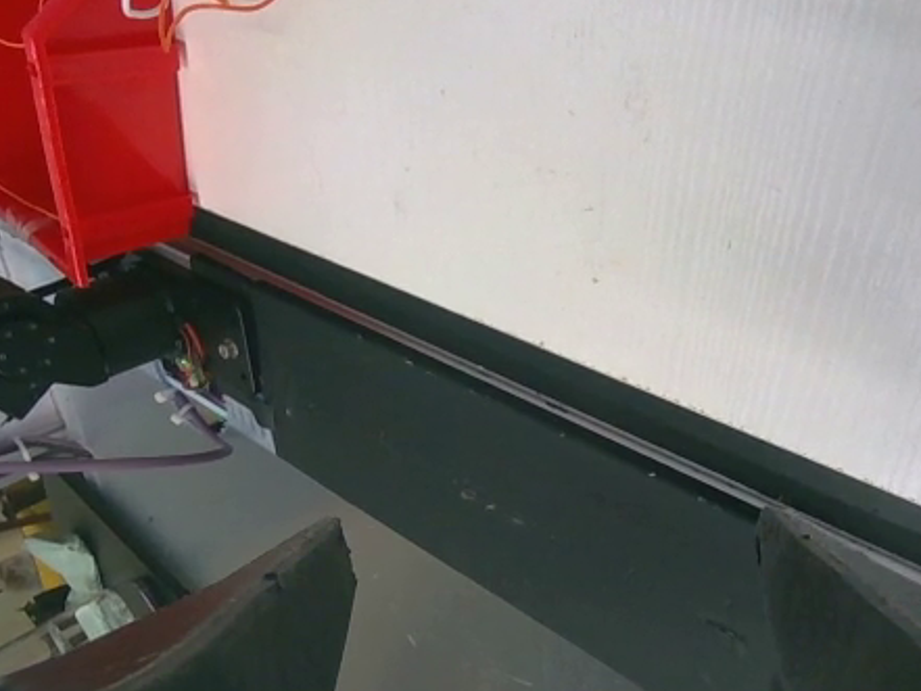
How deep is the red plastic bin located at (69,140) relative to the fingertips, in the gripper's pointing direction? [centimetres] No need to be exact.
31
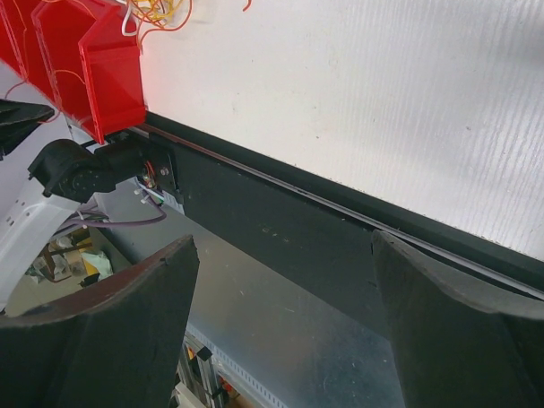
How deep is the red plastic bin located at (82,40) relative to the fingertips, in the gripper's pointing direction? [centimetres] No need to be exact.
32
